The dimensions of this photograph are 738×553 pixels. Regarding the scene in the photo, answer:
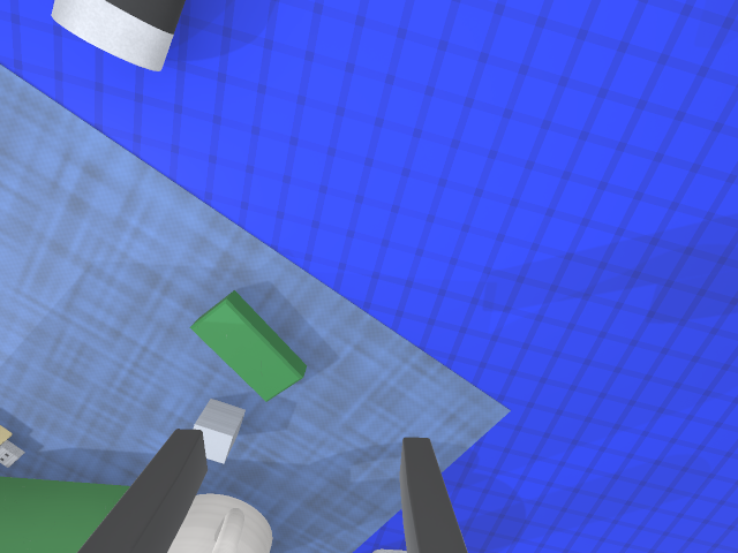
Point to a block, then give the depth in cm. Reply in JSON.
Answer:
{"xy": [249, 347], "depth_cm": 18.7}

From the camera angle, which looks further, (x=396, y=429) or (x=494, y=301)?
(x=396, y=429)

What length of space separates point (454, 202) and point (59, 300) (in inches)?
7.64

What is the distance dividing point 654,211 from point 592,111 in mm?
51

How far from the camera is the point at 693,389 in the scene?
0.200m

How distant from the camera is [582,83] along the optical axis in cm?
15.3

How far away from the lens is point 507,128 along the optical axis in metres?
0.160

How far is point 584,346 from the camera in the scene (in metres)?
0.194

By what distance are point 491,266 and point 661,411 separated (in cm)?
12.2

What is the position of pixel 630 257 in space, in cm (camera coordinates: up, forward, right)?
(0.8, 17.7, 11.4)

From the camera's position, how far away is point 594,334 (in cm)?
19.1

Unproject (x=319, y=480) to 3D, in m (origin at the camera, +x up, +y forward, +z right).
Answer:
(-0.118, 0.233, -0.028)

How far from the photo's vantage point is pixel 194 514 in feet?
0.752

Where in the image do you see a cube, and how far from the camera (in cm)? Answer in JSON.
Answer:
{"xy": [219, 429], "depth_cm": 20.0}

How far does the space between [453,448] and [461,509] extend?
0.156 feet

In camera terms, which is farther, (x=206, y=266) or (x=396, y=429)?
(x=396, y=429)

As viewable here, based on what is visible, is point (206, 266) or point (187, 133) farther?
point (206, 266)

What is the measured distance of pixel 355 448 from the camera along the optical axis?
0.223 metres

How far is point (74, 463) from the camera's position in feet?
0.778
